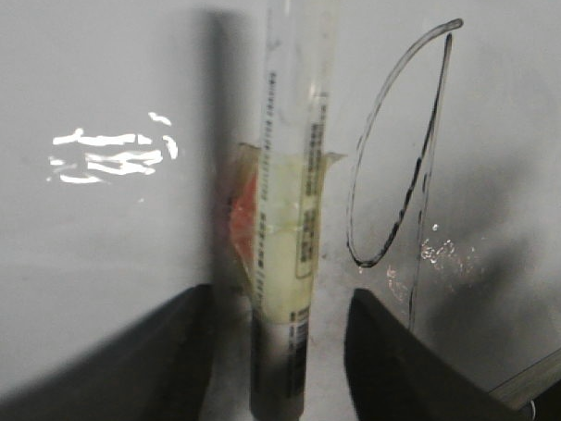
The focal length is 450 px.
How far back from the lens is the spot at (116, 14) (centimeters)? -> Close to 9.9 cm.
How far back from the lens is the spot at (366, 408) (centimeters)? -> Close to 9.9 cm.
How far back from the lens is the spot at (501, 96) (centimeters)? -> Close to 19.8 cm.
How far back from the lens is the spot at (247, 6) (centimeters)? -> Close to 11.6 cm.
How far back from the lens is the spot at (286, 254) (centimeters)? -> Close to 11.0 cm.
